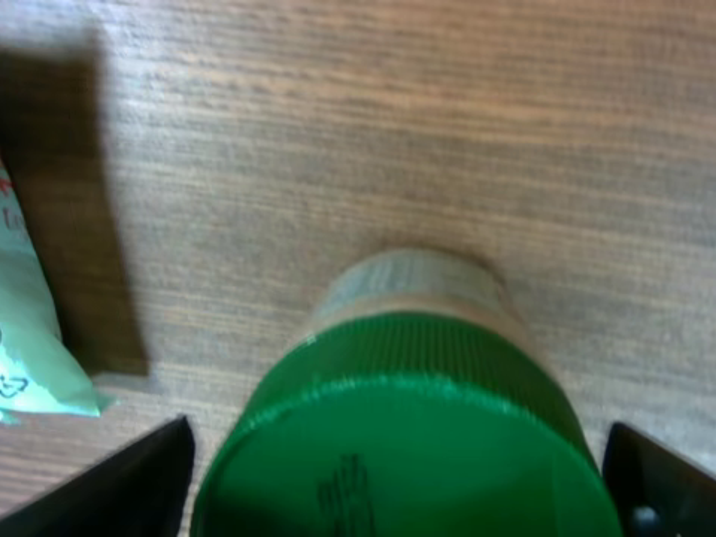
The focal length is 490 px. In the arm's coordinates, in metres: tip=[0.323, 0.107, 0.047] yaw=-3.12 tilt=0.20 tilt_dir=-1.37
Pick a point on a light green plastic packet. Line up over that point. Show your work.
Light green plastic packet: pixel (3, 370)
Spot straight below the gripper: (397, 444)
Error right in the image ~ -0.107 m
Error up in the image ~ -0.002 m
Image right, in the arm's axes = (cos(yaw), sin(yaw)) = (cos(-3.12), sin(-3.12)) = (-1.000, -0.022)
Image up, in the arm's axes = (-sin(yaw), cos(yaw)) = (0.022, -1.000)
Move = error right * image right + error up * image up = -0.107 * (-1.000, -0.022) + (-0.002) * (0.022, -1.000) = (0.107, 0.004) m
Target = tip + move = (0.323, 0.107) + (0.107, 0.004) = (0.430, 0.111) m
Length of the move = sqrt(0.107**2 + 0.004**2) = 0.107 m
Lined up before moving (within 0.02 m)? 0.107 >= 0.02, so no
